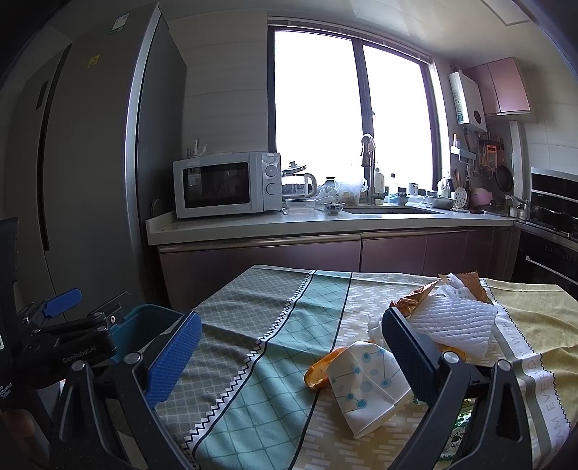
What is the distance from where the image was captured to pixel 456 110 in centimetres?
126.9

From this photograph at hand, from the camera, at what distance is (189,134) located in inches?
41.40

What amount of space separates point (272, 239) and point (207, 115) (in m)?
0.898

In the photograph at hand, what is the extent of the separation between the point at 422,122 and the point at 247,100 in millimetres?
1431

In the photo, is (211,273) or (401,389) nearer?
(401,389)

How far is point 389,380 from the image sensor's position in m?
0.160

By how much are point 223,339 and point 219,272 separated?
18.31 inches

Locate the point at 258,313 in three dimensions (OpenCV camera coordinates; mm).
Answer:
(-54, 106, 362)

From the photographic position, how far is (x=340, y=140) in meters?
1.345

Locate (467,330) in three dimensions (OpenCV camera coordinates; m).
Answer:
(0.200, 0.091, 0.179)

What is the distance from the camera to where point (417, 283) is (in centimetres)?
42.6

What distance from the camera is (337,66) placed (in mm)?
1176

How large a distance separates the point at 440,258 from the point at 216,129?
1.371m

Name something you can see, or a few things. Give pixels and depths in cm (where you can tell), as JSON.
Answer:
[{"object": "table", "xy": [253, 318], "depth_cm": 34.5}, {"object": "oven", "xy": [547, 256]}, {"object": "orange peel", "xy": [318, 369], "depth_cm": 21.7}, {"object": "microwave", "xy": [228, 184], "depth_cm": 84.4}, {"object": "brown snack wrapper", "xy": [419, 295], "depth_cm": 25.9}, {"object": "counter", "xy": [325, 221], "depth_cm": 75.0}]

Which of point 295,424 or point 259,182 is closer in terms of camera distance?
point 295,424

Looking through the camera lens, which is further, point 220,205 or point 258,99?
point 258,99

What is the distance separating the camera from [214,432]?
0.482 ft

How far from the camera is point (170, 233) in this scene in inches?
26.05
